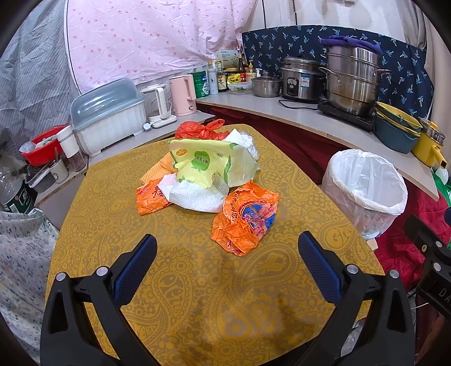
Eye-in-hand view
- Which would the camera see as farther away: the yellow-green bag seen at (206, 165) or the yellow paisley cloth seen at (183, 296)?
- The yellow-green bag.
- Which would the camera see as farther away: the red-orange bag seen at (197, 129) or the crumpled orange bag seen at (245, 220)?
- The red-orange bag.
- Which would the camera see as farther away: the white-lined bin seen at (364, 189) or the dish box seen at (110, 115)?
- The dish box.
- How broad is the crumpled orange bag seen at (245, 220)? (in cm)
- 8.4 centimeters.
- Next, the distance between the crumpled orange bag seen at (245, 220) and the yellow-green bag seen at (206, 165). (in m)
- 0.133 meters.
